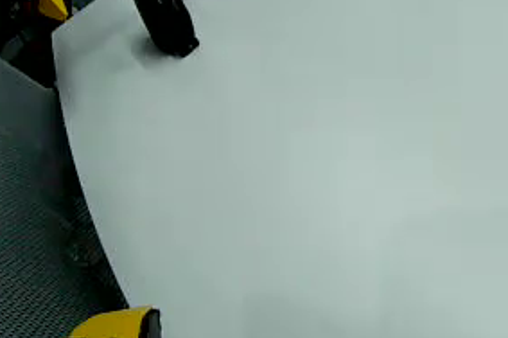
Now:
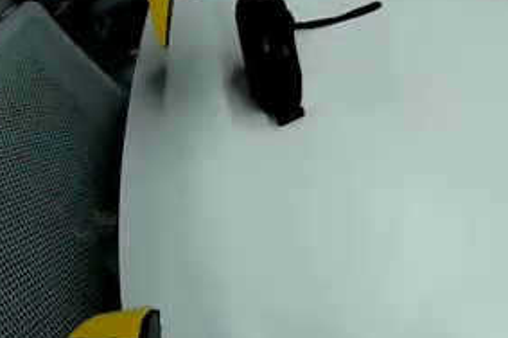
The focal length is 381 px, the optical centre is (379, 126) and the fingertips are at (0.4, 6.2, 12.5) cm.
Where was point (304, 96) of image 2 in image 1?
[196, 31]
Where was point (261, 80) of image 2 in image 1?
[160, 30]
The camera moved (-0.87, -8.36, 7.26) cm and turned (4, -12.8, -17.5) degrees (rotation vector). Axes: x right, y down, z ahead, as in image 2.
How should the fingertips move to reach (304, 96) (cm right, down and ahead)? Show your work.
In image 1: (196, 31)
Lens distortion: too large to triangulate
Depth: about 32.5 cm
Right of the camera = (x - centre x) * depth / focal length = (304 - 379) * 32.5 / 381 = -6.4 cm
Down from the camera = (y - centre y) * depth / focal length = (96 - 126) * 32.5 / 381 = -2.6 cm
Offset = (right, down, depth) - fingertips = (-6.4, -2.6, 32.5) - (0.4, 6.2, 12.5) = (-6.8, -8.8, 20.0) cm
If I closed now, would that point be between the fingertips? no
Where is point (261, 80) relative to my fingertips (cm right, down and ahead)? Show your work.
In image 1: (160, 30)
Lens distortion: too large to triangulate
Depth: about 31.0 cm
Right of the camera: about -10.0 cm
Down from the camera: about -4.0 cm
Offset = (right, down, depth) - fingertips = (-10.0, -4.0, 31.0) - (0.4, 6.2, 12.5) = (-10.4, -10.2, 18.5) cm
If I closed now, would that point be between the fingertips? no
